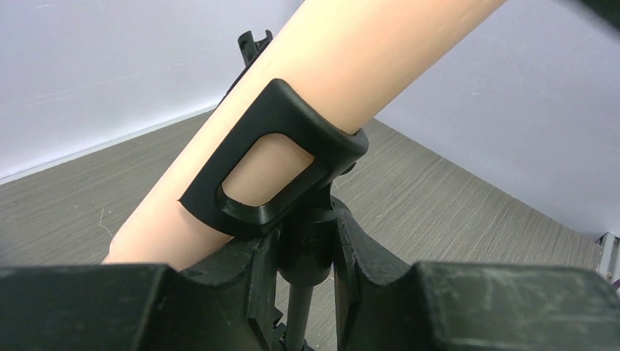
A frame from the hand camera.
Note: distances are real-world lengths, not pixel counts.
The distance from pixel (312,263) to pixel (34,162) is 23.3 inches.
The camera sees pixel (34,162) at a depth of 19.8 inches.
Pixel (20,198) lies at a distance from pixel (232,102) of about 20.8 inches.
Pixel (232,102) appears at a camera distance of 3.4 inches.
The range from the camera to pixel (329,108) is 3.0 inches.
Between pixel (312,263) and pixel (564,208), the one closer to the camera is pixel (312,263).
The actual distance between pixel (412,229) and pixel (564,208) is close to 12.1 inches.
Measured from the camera, pixel (412,229) is 19.3 inches away.
